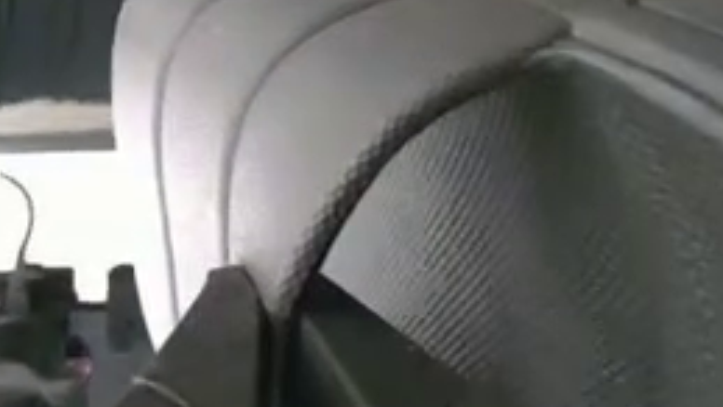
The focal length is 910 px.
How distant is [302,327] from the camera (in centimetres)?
9.0

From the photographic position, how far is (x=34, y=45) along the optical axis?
59.7 cm

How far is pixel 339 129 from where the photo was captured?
0.328 feet

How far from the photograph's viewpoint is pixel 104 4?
592 millimetres

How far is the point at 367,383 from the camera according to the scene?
0.077 metres
